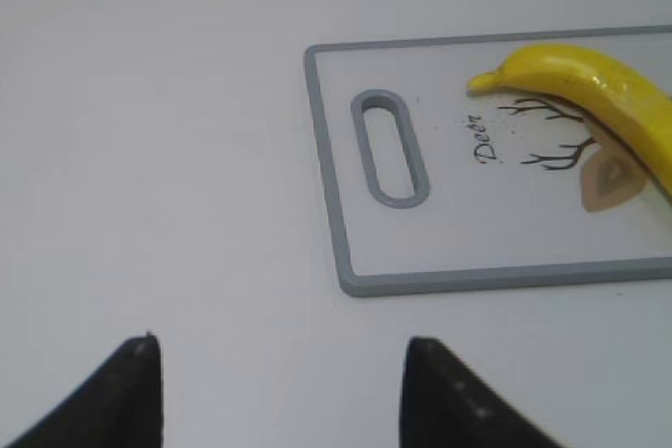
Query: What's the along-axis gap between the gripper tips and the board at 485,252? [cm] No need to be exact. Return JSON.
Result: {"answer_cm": 27}
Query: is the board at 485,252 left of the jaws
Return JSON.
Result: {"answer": false}
